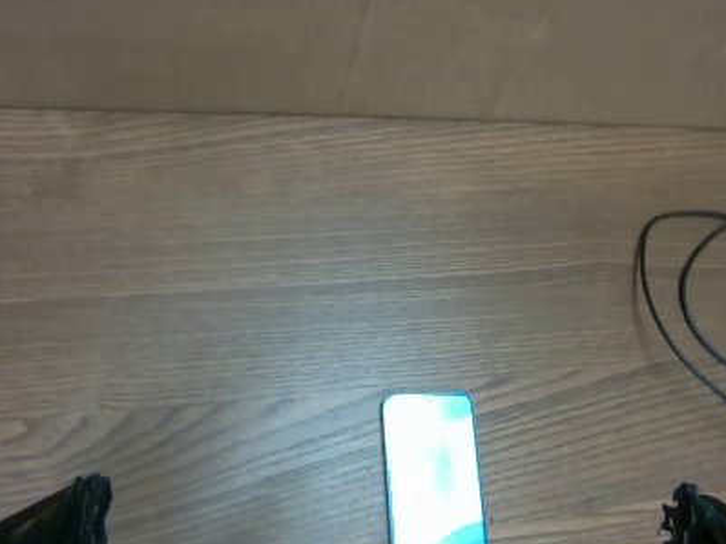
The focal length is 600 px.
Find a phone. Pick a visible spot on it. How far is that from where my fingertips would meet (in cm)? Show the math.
Where the fingertips would meet: at (387, 519), depth: about 9.5 cm
Phone: at (438, 533), depth: about 45.0 cm
Ahead = object depth - fingertip depth = 45.0 - 9.5 = 35.5 cm
Right of the fingertips: about 3.5 cm
Down from the fingertips: about 13.7 cm
Distance = sqrt(ahead^2 + right^2 + down^2) = sqrt(35.5^2 + 3.5^2 + 13.7^2) = 38.2 cm
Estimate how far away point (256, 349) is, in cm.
46.8
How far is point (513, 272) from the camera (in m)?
0.545
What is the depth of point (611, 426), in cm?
52.2
